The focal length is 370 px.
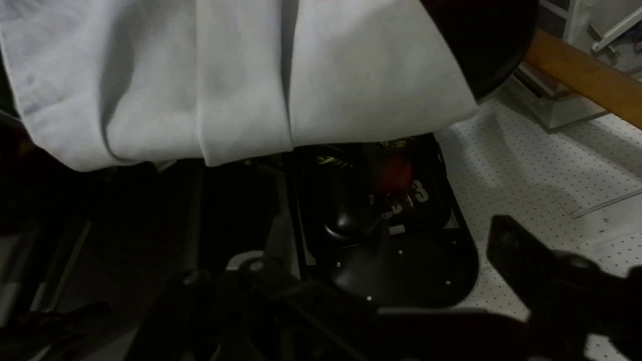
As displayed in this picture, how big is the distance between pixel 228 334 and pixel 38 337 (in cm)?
70.8

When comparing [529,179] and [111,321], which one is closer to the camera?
[111,321]

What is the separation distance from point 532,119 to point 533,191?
1.060 feet

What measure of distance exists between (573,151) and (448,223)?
1.684 feet

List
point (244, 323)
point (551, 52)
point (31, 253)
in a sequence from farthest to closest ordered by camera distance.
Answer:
point (551, 52) → point (31, 253) → point (244, 323)

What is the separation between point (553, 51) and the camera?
906 mm

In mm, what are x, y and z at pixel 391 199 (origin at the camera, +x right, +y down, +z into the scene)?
(182, 46, 973)

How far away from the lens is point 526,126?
1253 millimetres

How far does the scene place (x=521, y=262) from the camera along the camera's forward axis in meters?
0.14

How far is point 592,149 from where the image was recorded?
3.700 ft

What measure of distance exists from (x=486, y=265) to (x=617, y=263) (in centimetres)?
29.9

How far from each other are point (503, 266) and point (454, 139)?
3.954ft

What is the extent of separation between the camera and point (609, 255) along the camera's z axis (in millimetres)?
914

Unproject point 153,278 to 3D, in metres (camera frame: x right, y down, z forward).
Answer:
(-0.314, 0.178, 0.682)

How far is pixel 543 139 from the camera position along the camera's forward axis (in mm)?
1200

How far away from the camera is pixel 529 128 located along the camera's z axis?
1.24 meters

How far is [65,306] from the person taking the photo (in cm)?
69.3

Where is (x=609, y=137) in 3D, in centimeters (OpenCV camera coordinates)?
(89.0, -14.0, 114.5)

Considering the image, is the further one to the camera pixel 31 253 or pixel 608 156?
pixel 608 156

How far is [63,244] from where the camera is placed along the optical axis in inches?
28.84

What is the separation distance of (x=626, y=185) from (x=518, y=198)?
275 mm

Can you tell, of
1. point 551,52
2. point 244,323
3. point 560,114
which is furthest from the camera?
point 560,114

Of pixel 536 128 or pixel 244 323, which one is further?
pixel 536 128
